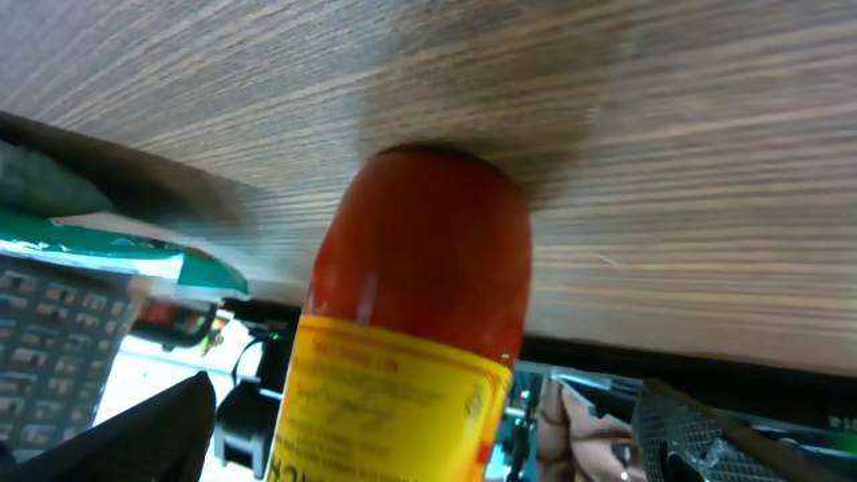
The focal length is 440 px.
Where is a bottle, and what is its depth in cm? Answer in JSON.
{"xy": [411, 323], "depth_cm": 9.4}
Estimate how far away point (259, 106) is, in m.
0.117
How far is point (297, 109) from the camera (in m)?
0.114
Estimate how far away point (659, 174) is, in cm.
10.1
